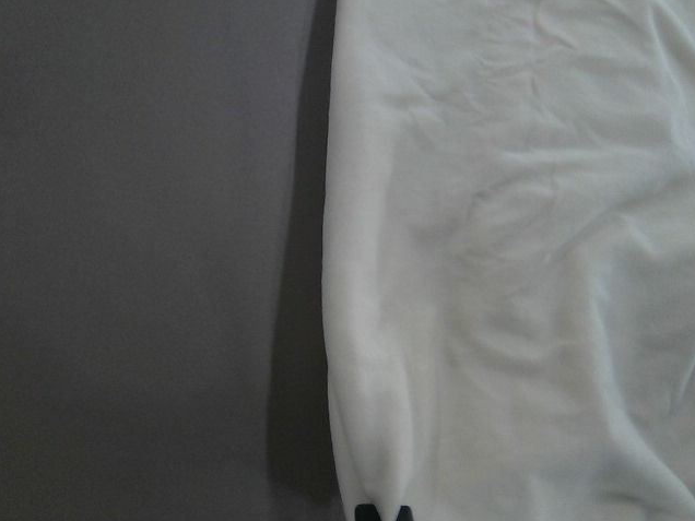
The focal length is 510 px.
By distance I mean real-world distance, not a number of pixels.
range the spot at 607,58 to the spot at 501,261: 0.110 m
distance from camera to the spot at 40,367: 0.153 m
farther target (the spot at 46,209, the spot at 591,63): the spot at 591,63
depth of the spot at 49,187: 0.161 m
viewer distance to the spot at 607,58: 0.226 m
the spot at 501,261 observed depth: 0.198 m
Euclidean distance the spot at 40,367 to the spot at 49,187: 0.056 m
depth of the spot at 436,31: 0.207 m
